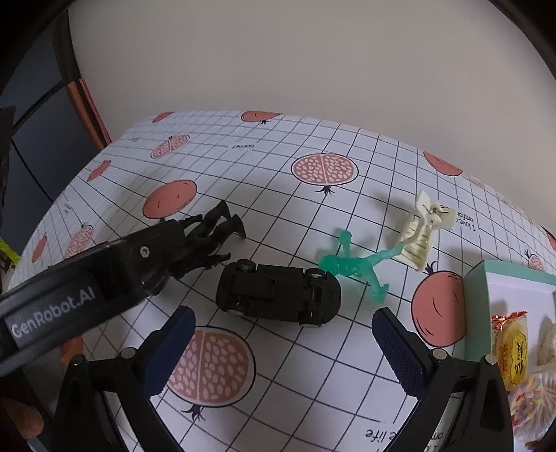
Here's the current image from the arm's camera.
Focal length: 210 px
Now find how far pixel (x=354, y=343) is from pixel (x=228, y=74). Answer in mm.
480
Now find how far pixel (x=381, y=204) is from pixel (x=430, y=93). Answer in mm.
217
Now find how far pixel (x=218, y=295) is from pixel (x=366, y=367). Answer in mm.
103
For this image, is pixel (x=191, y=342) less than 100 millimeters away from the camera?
no
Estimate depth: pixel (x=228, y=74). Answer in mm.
322
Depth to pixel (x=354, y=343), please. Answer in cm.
12
